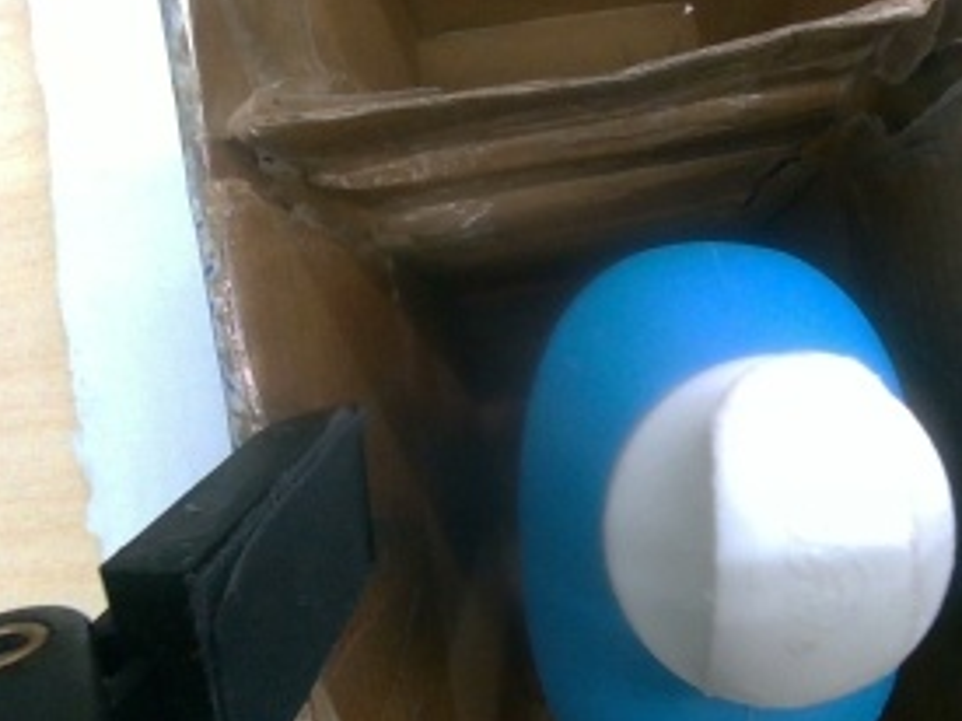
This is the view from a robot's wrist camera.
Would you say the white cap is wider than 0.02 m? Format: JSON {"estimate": true}
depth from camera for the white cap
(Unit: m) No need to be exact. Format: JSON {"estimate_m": 0.06}
